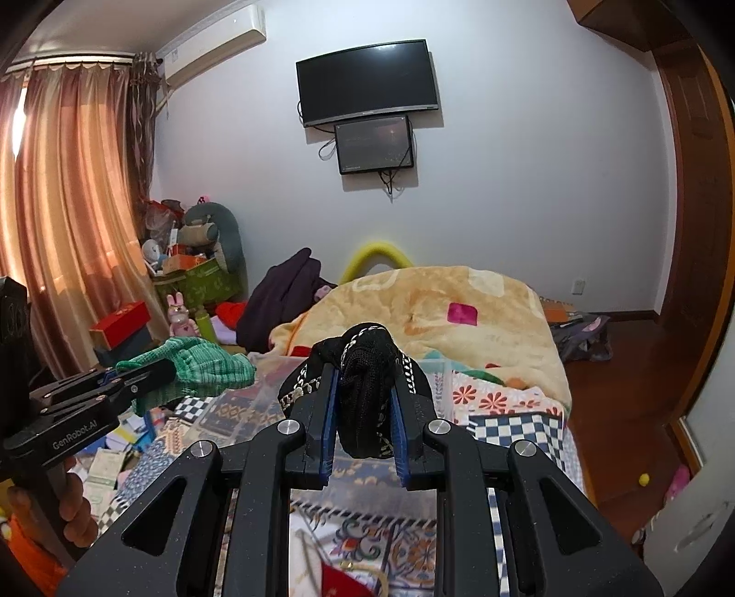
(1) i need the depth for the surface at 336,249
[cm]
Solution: ~166.4 centimeters
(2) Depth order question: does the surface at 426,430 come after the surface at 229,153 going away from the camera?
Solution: No
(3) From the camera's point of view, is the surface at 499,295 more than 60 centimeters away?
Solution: Yes
